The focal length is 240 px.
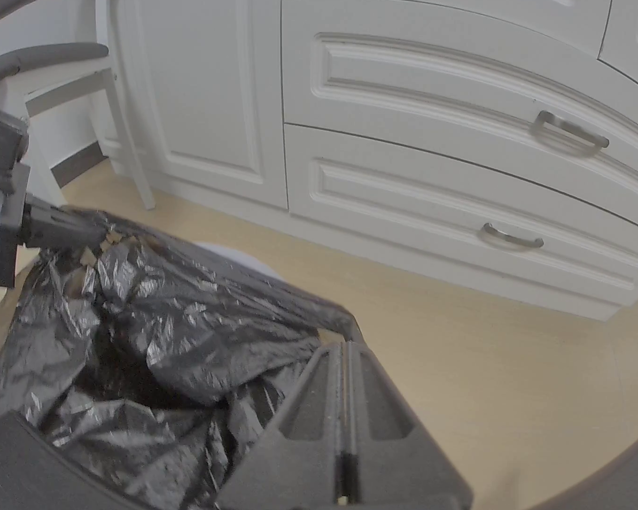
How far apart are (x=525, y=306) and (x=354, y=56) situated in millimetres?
564

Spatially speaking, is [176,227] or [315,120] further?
[176,227]

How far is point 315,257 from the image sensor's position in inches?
20.04

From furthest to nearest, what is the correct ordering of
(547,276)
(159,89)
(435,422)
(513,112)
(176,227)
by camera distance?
(176,227), (159,89), (547,276), (435,422), (513,112)

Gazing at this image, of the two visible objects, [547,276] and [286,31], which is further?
[547,276]

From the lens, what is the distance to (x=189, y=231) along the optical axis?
553 millimetres

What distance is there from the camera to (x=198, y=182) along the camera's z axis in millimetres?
535

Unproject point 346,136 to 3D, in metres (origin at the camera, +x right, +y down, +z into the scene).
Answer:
(0.038, -0.169, 0.323)

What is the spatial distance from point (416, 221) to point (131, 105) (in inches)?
27.88

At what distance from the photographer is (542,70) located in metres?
0.155

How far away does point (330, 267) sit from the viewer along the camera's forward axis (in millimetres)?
493

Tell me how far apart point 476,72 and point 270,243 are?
0.476m

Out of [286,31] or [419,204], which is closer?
[286,31]

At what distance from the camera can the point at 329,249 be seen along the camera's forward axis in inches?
20.58

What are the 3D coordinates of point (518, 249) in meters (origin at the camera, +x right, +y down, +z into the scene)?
(0.332, 0.001, 0.332)

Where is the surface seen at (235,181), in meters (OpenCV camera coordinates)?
(-0.177, -0.148, 0.482)

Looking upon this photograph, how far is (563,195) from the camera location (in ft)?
0.780

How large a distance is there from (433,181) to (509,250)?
7.39 inches

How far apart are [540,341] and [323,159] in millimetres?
541

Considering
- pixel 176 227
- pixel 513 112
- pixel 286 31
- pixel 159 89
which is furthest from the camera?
pixel 176 227

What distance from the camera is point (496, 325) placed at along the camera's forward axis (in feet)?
1.297

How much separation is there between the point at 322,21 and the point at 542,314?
664 mm

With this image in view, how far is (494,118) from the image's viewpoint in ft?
0.722
